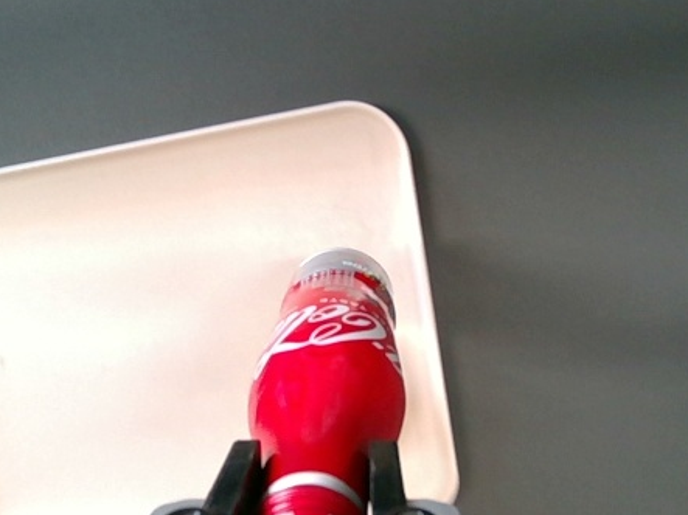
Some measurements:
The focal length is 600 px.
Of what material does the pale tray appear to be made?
The pale tray appears to be made of smooth plastic.
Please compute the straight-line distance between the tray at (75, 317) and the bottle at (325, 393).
0.294 meters.
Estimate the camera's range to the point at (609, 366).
0.348 meters.
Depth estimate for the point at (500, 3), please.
0.322 meters.
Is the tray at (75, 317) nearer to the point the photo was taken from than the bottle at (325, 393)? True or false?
False.
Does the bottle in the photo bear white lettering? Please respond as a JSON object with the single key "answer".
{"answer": "yes"}
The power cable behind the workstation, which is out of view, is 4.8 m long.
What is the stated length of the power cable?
The power cable is stated to be 4.8 m long.
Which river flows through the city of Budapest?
The Danube
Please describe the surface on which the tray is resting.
The tray is resting on a plain, dark grey surface.
